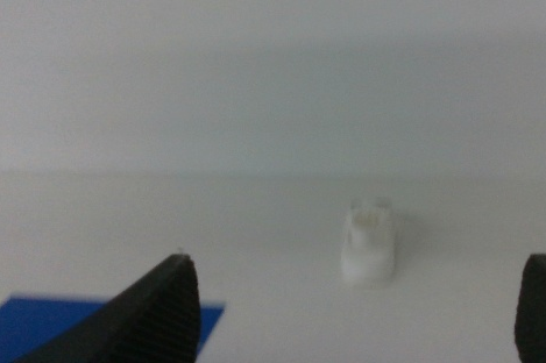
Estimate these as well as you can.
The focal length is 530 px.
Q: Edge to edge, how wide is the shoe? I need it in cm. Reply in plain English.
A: 4.7 cm, roughly.
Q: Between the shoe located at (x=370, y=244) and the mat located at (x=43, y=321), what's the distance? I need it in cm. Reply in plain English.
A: ~27.8 cm
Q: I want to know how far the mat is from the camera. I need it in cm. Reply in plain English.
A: Close to 42.8 cm.
